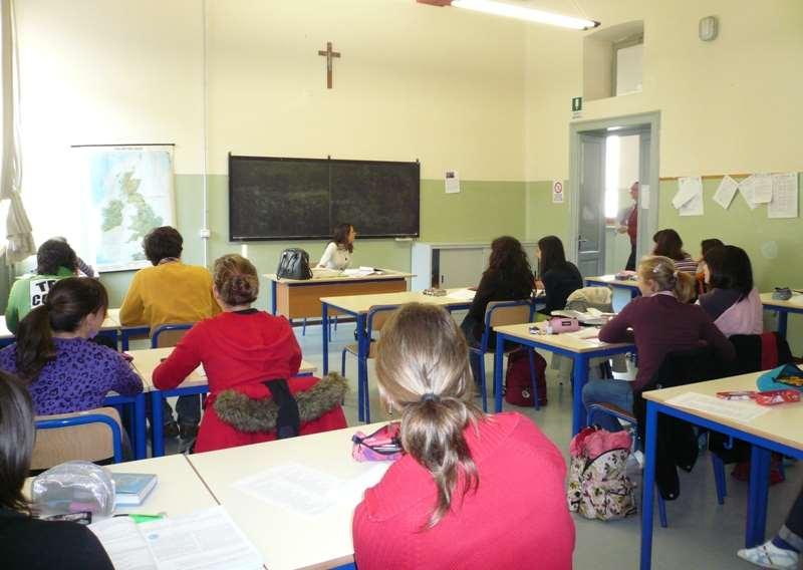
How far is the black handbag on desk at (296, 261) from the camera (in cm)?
630.5
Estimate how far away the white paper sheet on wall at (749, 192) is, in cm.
658.2
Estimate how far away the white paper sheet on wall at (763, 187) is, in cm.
645.3
